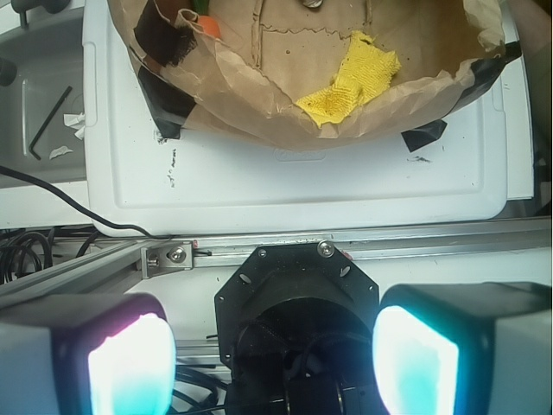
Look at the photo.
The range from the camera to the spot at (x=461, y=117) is 26.6 cm.
